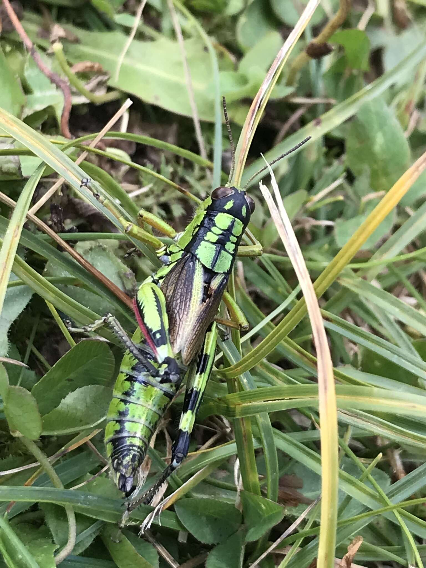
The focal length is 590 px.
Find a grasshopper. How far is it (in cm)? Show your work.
Pixel: (175, 330)
Endpoints: (121, 489), (229, 176)
Apparent size = √((229 − 121)² + (489 − 176)²) = 331 px
True size ≈ 2.9 cm
Depth = focal length × true size ÷ apparent size = 590 × 2.9 ÷ 331 = 5.2 cm
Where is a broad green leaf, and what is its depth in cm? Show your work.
Pixel: (150, 68)
Endpoints: (29, 24), (211, 91)
Apparent size = √((211 − 29)² + (91 − 24)²) = 194 px
True size ≈ 2.1 cm
Depth = focal length × true size ÷ apparent size = 590 × 2.1 ÷ 194 = 6.4 cm
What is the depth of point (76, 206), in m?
0.056
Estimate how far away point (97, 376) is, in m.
0.049
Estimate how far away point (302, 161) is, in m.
0.067
